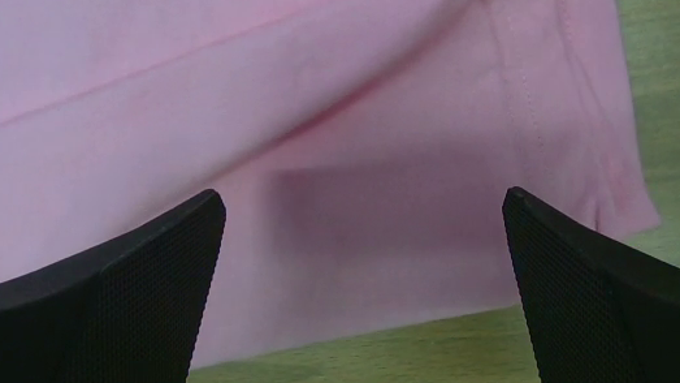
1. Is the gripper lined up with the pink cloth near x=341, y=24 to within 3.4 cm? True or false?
true
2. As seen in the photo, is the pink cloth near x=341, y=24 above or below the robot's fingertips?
The pink cloth near x=341, y=24 appears above the robot's fingertips in the photo.
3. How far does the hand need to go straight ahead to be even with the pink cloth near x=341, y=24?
That'd be 0.058 m.
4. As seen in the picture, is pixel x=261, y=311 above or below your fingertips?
Pixel x=261, y=311 appears below the fingertips in the picture.
